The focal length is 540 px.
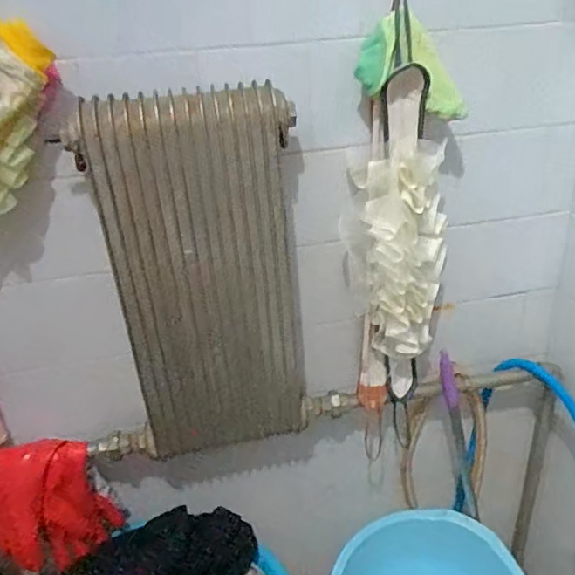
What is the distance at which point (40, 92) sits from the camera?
64.6 cm

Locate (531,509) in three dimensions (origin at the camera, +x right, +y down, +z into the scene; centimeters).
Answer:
(51.8, 47.0, 115.1)

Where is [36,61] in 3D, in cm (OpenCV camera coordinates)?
(-29.3, -26.4, 62.4)

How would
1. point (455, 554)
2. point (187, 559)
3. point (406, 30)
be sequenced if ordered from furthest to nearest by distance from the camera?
point (455, 554) → point (187, 559) → point (406, 30)

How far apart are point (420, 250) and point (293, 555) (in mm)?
719

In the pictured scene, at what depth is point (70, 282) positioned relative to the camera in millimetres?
880

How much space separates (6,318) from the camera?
2.747 feet

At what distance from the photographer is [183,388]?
82.3 centimetres

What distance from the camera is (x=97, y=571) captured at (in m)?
0.864

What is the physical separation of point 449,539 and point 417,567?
86mm

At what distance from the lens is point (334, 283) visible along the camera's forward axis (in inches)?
37.01

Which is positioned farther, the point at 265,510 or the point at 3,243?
the point at 265,510

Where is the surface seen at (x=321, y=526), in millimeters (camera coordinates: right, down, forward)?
(71, 495, 1143)

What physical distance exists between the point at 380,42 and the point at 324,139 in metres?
0.159

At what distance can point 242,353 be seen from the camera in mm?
819

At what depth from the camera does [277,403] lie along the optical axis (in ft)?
2.884

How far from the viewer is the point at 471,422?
3.556 ft

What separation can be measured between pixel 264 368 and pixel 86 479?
35.1 cm

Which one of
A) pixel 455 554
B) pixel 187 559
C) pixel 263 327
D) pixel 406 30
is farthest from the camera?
pixel 455 554

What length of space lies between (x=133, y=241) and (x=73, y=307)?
28.7cm

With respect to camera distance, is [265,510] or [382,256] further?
[265,510]

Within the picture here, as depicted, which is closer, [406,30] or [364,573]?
[406,30]

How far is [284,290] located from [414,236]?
8.12 inches
